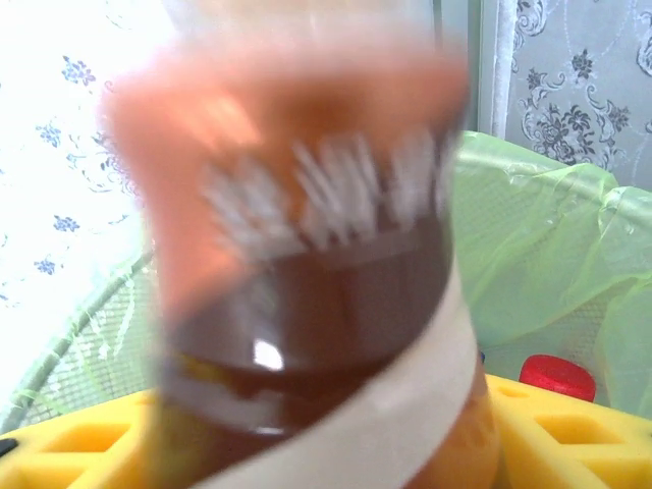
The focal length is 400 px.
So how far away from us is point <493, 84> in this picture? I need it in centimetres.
It's roughly 24.9 centimetres from the lens.
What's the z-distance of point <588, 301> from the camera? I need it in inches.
Close to 6.0 inches.
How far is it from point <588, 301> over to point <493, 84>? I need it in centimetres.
My estimate is 15.6 centimetres.
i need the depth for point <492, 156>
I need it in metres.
Close to 0.158 metres.
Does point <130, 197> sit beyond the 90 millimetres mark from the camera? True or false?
True
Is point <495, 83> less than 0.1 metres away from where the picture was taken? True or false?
False
